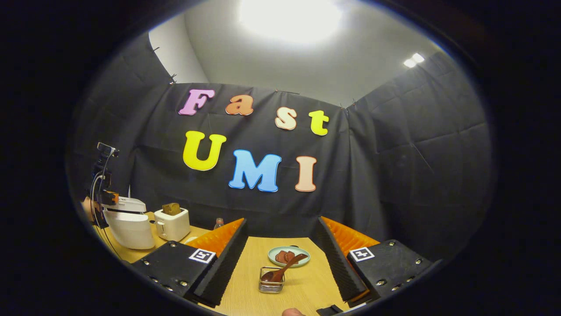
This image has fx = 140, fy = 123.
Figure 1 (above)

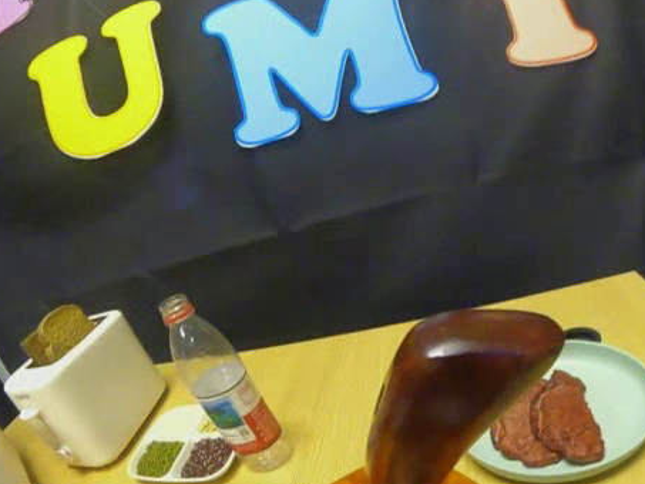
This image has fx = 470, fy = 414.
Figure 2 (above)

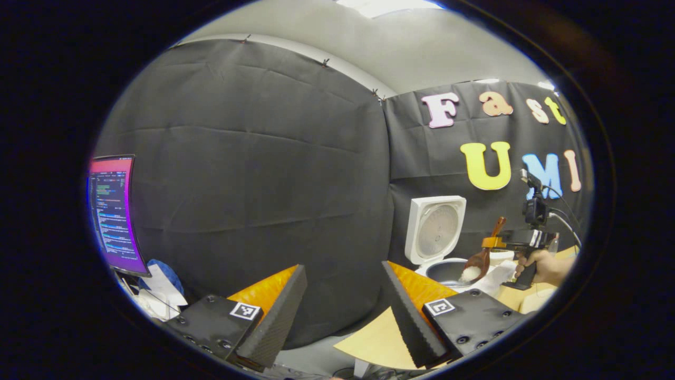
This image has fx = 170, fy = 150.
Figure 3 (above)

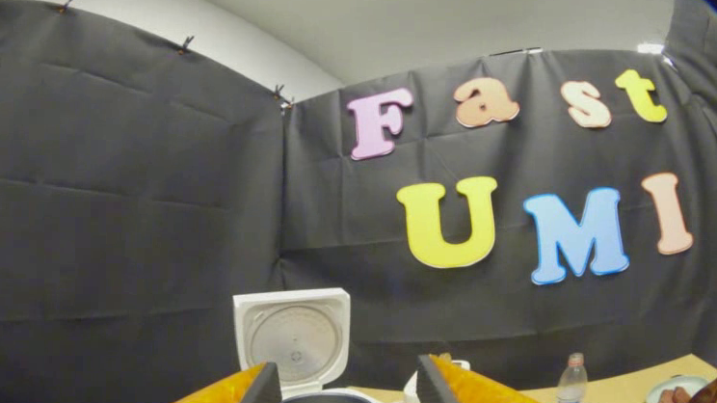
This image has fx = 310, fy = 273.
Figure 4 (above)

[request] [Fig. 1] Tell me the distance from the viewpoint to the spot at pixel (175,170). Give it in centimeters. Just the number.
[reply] 82.5
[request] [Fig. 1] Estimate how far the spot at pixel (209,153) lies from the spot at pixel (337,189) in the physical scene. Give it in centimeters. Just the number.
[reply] 100.0
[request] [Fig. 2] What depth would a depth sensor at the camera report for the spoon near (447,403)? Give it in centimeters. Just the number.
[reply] 7.6
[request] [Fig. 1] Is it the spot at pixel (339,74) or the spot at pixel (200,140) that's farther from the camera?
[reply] spot at pixel (339,74)
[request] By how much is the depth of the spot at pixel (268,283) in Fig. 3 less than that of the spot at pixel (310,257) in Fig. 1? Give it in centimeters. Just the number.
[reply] 41.3
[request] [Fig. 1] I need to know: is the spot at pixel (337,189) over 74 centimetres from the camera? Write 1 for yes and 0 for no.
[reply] 1
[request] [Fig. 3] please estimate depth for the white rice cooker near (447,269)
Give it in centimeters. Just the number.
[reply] 50.9
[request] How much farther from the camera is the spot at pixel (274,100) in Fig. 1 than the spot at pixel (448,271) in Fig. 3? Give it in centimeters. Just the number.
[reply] 66.4
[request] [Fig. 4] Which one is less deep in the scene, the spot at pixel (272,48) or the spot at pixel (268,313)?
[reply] spot at pixel (268,313)
